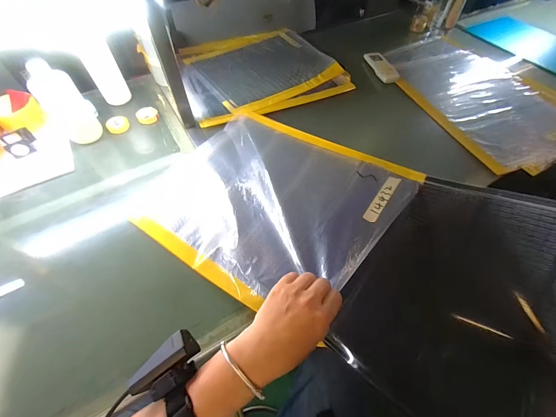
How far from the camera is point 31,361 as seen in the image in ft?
1.252

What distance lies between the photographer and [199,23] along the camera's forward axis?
166.4 centimetres

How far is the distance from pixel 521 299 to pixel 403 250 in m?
0.155

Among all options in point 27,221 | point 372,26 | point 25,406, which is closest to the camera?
point 25,406

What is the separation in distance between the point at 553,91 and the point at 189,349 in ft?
3.923

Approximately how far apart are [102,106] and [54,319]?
56.7 centimetres

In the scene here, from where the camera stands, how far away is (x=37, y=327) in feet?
1.335

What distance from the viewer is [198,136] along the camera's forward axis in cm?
65.5

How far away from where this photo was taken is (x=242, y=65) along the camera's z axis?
0.836 meters

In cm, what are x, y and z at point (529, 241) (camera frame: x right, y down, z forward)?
(34.1, 4.5, 35.9)

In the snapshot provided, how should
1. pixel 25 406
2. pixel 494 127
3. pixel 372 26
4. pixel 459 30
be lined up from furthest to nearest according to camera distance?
1. pixel 372 26
2. pixel 459 30
3. pixel 494 127
4. pixel 25 406

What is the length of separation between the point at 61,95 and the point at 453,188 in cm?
80.1

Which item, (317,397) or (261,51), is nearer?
(317,397)

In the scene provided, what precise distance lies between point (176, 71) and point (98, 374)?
1.813ft

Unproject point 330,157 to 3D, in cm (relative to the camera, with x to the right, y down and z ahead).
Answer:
(10.7, -10.5, 54.6)

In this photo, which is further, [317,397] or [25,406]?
[317,397]

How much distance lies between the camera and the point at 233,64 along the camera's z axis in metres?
0.839

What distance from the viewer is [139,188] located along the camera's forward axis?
569 millimetres

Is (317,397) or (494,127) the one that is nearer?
(317,397)

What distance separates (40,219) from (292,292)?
1.761ft

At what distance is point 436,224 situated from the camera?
434mm

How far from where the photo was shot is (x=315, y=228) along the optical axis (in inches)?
16.92

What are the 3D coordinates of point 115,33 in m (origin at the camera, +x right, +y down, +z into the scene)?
(-0.407, -0.438, 0.664)
